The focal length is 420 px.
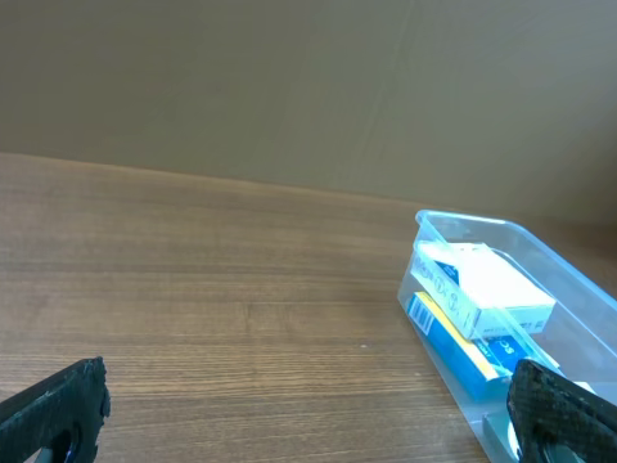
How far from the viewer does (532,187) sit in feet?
2.455

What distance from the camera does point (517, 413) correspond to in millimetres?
92

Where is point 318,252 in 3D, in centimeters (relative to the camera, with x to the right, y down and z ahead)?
(1.1, 2.5, 49.0)

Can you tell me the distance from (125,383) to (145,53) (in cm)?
40.2

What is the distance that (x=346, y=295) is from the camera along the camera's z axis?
43.0 cm

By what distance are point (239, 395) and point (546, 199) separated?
2.323ft

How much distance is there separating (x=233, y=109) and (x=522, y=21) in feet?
1.398

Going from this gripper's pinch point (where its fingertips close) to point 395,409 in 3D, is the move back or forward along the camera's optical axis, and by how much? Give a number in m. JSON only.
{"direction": "forward", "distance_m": 0.218}

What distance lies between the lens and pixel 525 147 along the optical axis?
69.9 cm

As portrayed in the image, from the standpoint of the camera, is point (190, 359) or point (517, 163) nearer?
point (190, 359)

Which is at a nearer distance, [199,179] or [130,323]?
[130,323]

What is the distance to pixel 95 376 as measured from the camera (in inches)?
3.61

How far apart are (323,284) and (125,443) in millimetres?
238

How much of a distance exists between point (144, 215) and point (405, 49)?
407 mm

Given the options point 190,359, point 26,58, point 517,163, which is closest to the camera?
point 190,359

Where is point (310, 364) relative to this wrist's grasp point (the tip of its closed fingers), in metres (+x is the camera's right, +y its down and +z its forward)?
(0.002, 0.073, 0.239)

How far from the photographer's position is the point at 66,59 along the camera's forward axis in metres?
0.497

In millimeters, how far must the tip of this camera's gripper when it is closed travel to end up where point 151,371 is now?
238

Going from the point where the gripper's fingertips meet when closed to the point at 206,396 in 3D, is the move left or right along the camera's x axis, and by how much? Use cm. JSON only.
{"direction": "left", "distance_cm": 7.0}

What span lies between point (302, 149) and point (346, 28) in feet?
0.567

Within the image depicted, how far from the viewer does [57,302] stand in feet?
1.087

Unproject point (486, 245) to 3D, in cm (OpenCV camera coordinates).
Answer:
(18.9, 1.4, 44.0)

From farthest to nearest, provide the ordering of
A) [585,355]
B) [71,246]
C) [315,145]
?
[315,145] > [71,246] > [585,355]

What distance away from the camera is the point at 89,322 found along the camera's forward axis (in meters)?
0.321

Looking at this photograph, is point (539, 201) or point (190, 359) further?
point (539, 201)

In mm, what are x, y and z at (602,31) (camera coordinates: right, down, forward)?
(440, -300, 615)

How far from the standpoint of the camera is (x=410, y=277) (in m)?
0.422
